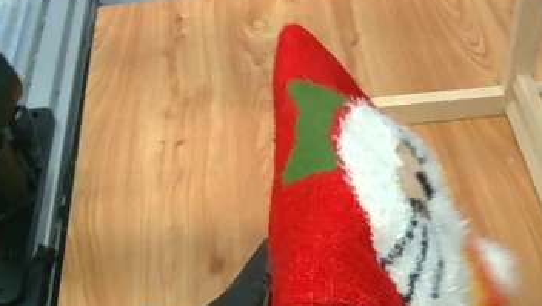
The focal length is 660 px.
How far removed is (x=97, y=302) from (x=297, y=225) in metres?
0.402

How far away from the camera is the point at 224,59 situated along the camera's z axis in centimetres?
64.4

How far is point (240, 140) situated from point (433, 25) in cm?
23.0

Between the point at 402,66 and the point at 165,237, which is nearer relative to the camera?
the point at 165,237

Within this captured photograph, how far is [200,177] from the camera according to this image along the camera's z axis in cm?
54.7

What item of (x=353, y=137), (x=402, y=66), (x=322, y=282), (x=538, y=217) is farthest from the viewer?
(x=402, y=66)

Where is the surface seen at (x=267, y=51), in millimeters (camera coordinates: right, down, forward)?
(-2, -98, 644)

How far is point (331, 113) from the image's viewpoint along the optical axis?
133mm

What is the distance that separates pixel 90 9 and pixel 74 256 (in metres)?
0.329

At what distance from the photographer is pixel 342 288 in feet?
0.323

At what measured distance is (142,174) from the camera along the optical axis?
1.826 feet

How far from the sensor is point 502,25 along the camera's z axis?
2.079 feet

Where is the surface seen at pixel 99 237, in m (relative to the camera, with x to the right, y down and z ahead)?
(-0.131, 0.066, 0.519)

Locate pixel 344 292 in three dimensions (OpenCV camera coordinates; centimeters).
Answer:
(1.1, 2.1, 9.8)

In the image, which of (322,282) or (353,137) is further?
(353,137)

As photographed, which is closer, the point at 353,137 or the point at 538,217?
the point at 353,137

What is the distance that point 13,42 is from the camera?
2.264ft

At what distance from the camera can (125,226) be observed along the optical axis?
1.714ft

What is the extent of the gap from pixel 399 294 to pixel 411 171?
3.0 centimetres

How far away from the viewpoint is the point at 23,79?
0.652m

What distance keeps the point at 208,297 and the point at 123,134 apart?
0.187m

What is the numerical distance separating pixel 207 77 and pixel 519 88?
28.1 cm

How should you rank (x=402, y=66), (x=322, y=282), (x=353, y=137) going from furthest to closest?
1. (x=402, y=66)
2. (x=353, y=137)
3. (x=322, y=282)
